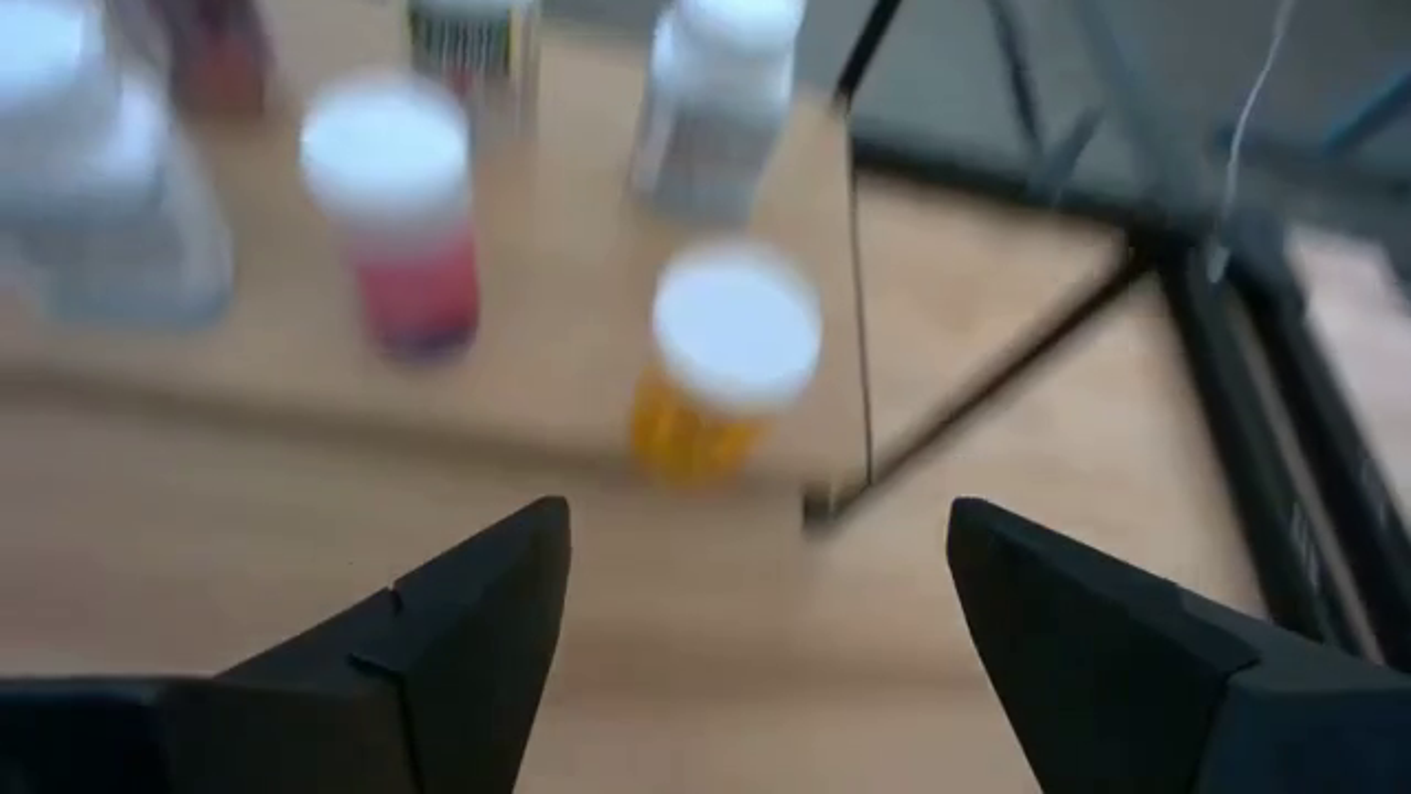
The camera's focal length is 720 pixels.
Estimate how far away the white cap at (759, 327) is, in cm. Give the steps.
Real span: about 4.4 cm
Edge pixels: (653, 327), (821, 327)
Span in pixels = 821 - 653 = 168 px
Depth = focal length * real span / span in pixels = 720 * 4.4 / 168 = 18.9 cm
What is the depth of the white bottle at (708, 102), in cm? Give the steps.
Real span: about 4.8 cm
Edge pixels: (646, 92), (785, 116)
Span in pixels = sqrt((785 - 646)^2 + (116 - 92)^2) = 141 px
Depth = focal length * real span / span in pixels = 720 * 4.8 / 141 = 24.5 cm
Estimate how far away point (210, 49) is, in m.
0.229
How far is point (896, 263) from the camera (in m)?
0.367
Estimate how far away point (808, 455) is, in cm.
24.9
